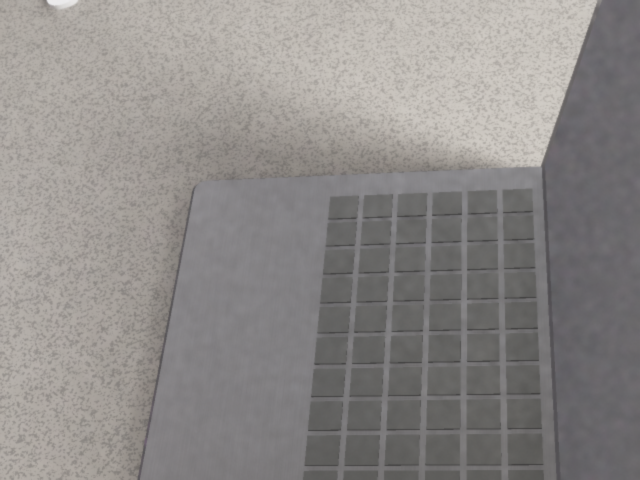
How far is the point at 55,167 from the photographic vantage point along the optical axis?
2.469ft

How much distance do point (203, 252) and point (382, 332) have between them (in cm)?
11.6

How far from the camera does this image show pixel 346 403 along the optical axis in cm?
60.0

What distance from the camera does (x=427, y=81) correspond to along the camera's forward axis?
75.1 cm

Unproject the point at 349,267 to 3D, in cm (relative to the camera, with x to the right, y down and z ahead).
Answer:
(1.6, 1.5, 65.2)

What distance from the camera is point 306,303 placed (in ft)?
2.11

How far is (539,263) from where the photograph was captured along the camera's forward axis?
0.64m

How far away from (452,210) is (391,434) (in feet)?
0.46

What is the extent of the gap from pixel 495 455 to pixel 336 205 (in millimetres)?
178

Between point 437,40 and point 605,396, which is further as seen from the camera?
point 437,40

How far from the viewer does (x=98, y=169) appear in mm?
746

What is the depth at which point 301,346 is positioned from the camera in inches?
24.63

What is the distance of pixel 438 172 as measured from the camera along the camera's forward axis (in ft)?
2.25

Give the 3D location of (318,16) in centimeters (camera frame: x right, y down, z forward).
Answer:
(-0.1, -14.6, 80.5)

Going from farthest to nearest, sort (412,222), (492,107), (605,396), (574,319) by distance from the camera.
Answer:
(492,107) → (412,222) → (574,319) → (605,396)

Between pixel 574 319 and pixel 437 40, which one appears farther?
pixel 437 40

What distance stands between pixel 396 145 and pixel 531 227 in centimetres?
10.9

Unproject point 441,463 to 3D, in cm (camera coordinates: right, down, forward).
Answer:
(5.6, 10.4, 57.1)

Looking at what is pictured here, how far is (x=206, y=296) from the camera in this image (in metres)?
0.66

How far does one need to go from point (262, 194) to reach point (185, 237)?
5.0cm

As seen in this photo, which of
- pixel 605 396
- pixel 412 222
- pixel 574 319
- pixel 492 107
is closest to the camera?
pixel 605 396

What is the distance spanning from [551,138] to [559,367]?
142mm
